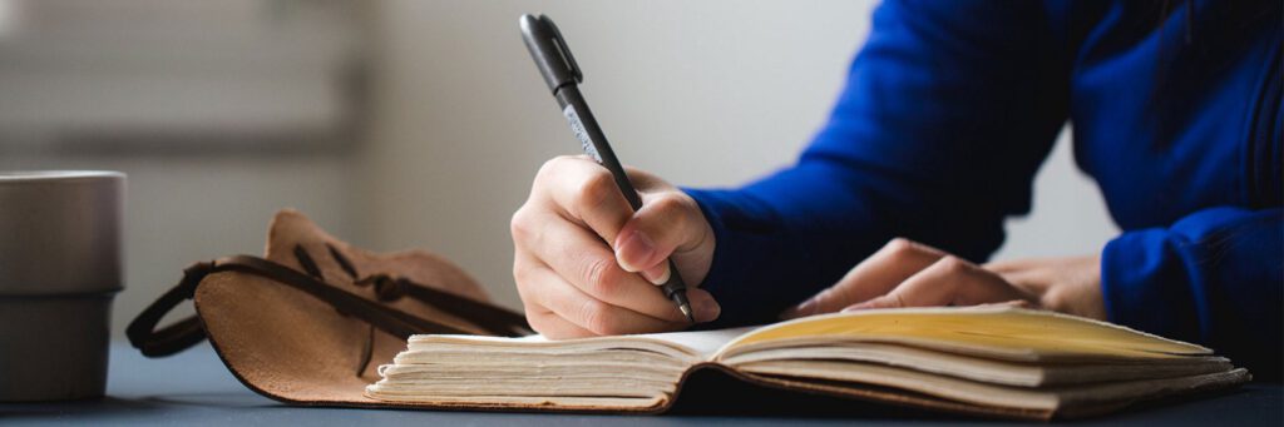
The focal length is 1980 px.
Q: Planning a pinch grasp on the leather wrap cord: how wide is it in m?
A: My estimate is 0.006 metres.
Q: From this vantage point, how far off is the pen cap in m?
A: 0.804 metres, roughly.
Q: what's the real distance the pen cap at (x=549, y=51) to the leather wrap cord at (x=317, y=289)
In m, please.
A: I get 0.136 metres.
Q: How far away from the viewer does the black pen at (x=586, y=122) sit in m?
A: 0.777 metres or so.
